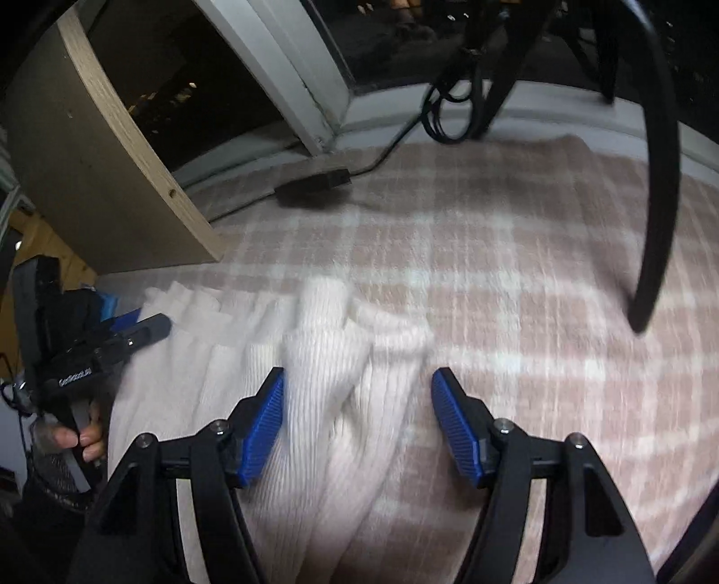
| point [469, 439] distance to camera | 72 mm. |
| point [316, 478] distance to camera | 93 mm. |
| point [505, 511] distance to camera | 42 mm. |
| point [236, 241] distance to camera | 205 mm. |
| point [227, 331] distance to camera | 167 mm. |
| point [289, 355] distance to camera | 111 mm. |
